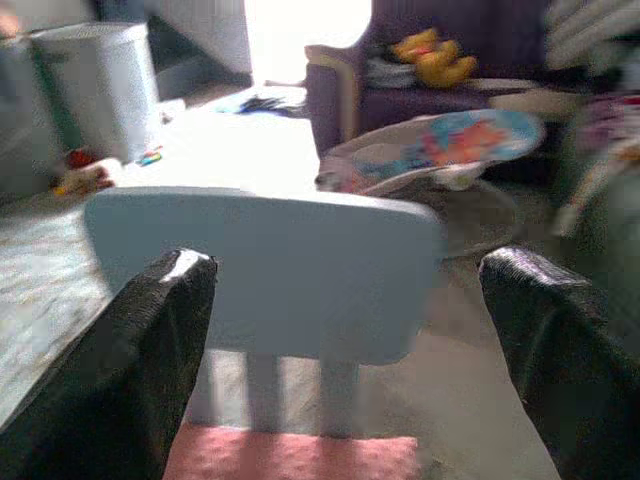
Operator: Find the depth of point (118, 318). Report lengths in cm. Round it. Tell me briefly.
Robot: Point (118, 318) sits 7 centimeters from the camera.
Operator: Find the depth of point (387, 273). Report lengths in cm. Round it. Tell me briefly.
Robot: The range from the camera to point (387, 273) is 38 centimeters.
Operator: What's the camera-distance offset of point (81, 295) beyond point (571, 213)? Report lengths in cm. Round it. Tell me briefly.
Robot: How much farther point (81, 295) is than point (571, 213) from the camera: 20 centimeters.
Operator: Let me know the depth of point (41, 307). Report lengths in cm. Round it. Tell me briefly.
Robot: The z-distance from the camera to point (41, 307) is 113 centimeters.
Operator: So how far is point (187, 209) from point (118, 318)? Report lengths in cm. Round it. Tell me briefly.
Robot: From point (187, 209) to point (118, 318) it is 33 centimeters.
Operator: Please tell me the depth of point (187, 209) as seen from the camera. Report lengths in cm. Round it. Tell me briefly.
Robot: Point (187, 209) has a depth from the camera of 38 centimeters.
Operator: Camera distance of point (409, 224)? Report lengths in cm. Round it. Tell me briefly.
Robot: The camera sees point (409, 224) at a depth of 36 centimeters.
